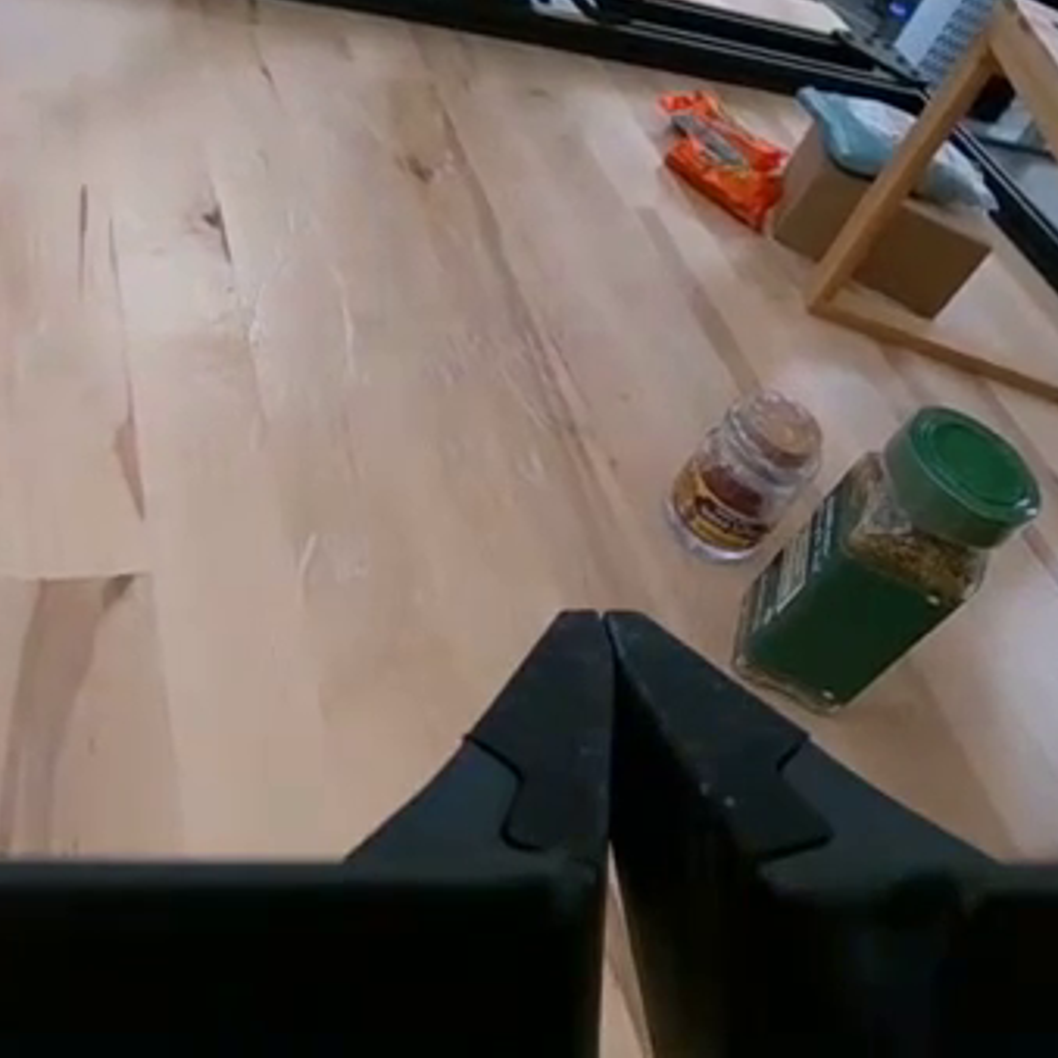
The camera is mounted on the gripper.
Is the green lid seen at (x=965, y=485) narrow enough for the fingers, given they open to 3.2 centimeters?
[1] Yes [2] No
2
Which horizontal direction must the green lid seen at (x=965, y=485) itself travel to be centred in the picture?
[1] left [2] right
1
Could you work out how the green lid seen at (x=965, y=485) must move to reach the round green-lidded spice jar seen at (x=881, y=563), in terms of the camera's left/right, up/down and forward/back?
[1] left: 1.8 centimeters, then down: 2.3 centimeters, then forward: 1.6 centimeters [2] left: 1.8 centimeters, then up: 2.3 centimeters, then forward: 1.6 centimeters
1
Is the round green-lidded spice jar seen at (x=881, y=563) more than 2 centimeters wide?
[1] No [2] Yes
2
